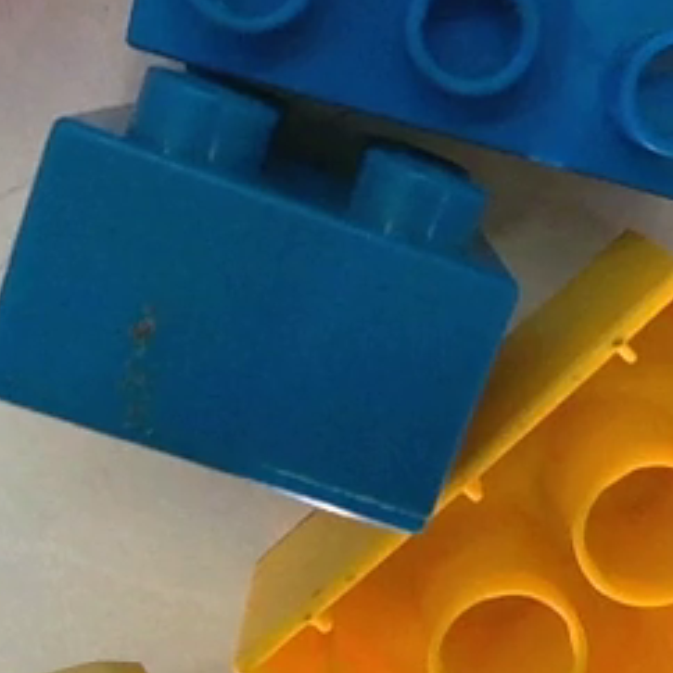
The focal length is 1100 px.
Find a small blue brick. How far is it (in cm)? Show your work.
Position in the image: (246, 293)
Opposite edges: (27, 213), (489, 366)
Apparent size = √((489 − 27)² + (366 − 213)²) = 487 px
Real size ≈ 3.1 cm
Depth = focal length × real size / apparent size = 1100 × 3.1 / 487 = 7.0 cm
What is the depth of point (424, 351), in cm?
7.3
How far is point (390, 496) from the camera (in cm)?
7.5
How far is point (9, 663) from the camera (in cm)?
10.9
